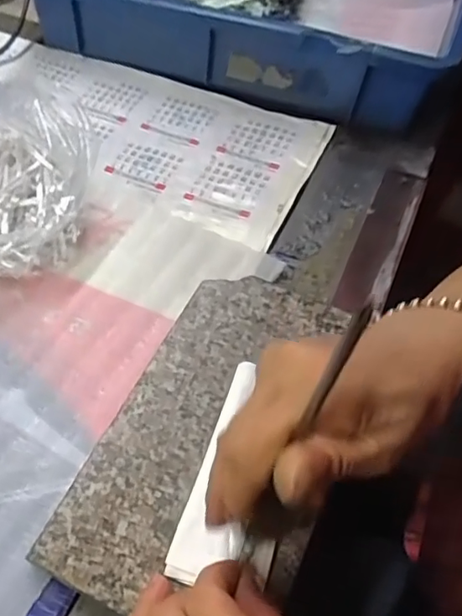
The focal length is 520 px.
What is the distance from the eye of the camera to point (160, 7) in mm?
534

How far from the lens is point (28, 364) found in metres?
0.356

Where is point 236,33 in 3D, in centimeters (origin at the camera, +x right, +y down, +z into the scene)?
(-0.3, -24.4, 53.5)

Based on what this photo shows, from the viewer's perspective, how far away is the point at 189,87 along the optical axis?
0.590m

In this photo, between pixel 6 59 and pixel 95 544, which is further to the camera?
pixel 6 59

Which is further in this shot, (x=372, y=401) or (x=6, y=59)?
(x=6, y=59)

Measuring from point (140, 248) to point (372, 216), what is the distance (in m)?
0.200

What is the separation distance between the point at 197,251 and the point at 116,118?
205 millimetres

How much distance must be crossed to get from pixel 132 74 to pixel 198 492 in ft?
1.571

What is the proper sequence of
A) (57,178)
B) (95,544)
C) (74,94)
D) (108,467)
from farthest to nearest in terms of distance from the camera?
(74,94), (57,178), (108,467), (95,544)

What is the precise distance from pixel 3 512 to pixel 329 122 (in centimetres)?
46.9

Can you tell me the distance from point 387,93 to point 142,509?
1.417 feet

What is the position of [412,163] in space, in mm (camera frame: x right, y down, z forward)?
(159, -126, 550)

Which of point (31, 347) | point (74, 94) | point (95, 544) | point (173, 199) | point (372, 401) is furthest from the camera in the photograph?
point (74, 94)

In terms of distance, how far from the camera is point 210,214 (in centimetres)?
47.8

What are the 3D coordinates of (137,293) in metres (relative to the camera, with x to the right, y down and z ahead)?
(-0.077, -0.008, 0.411)

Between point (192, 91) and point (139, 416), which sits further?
point (192, 91)

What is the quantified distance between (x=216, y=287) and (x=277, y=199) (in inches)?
5.56

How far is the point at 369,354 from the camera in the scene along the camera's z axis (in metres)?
0.245

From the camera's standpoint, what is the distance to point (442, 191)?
1.298 metres

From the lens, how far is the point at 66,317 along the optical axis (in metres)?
0.392

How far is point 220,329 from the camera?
362 mm

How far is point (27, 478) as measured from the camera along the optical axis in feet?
1.005
